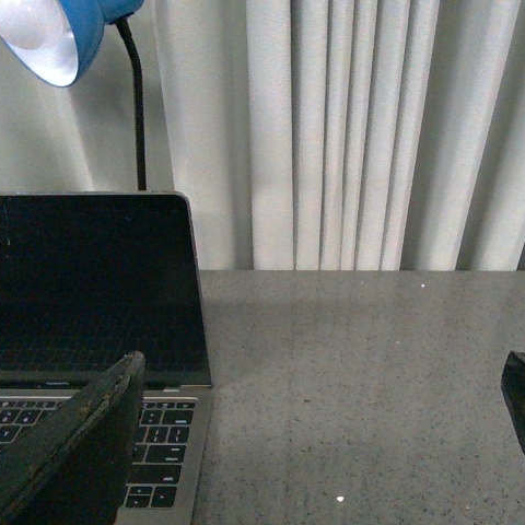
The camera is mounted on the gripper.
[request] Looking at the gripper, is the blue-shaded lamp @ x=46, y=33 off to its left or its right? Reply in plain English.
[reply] To center on the blue-shaded lamp @ x=46, y=33, the arm must translate left.
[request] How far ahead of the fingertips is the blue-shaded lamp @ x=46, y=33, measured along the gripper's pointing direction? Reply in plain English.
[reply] The forward offset of the blue-shaded lamp @ x=46, y=33 from the gripper's fingertips along the approach axis is 32.3cm.
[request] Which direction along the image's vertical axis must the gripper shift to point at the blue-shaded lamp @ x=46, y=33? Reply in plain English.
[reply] As shown by the wrist cam, the gripper reaches the blue-shaded lamp @ x=46, y=33 in aim by moving up.
